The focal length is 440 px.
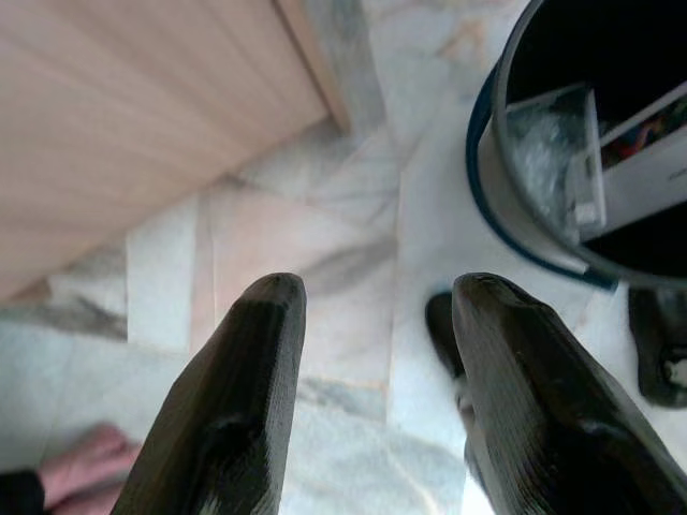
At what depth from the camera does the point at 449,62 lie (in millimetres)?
642

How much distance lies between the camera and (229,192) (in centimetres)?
68.4

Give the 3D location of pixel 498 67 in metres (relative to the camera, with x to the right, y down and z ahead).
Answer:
(0.127, -0.158, 0.363)

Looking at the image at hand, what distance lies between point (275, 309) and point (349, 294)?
58.1 centimetres

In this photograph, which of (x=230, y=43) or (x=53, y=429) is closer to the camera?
(x=230, y=43)

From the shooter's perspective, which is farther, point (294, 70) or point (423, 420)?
point (423, 420)

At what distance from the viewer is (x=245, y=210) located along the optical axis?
2.234 feet

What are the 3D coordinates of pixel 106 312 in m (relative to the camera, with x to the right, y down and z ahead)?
(-0.404, 0.096, 0.723)

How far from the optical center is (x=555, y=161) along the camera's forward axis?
562 mm

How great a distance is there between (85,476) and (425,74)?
828 mm

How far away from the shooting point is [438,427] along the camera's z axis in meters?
0.63

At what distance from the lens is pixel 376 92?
25.67 inches

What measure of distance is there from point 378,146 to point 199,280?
0.35m

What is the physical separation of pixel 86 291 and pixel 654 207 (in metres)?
0.82

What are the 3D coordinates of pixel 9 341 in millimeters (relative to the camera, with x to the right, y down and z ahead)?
(-599, 153, 762)

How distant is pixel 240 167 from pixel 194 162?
0.19 m

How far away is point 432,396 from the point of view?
2.081 ft

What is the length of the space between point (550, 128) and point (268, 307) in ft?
1.94

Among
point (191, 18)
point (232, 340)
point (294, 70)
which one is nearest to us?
point (232, 340)

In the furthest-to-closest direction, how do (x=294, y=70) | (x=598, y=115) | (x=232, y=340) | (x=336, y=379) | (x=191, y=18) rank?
(x=336, y=379) > (x=598, y=115) > (x=294, y=70) > (x=191, y=18) > (x=232, y=340)

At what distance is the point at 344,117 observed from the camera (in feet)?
1.96

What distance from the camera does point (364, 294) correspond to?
651mm

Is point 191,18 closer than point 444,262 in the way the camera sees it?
Yes
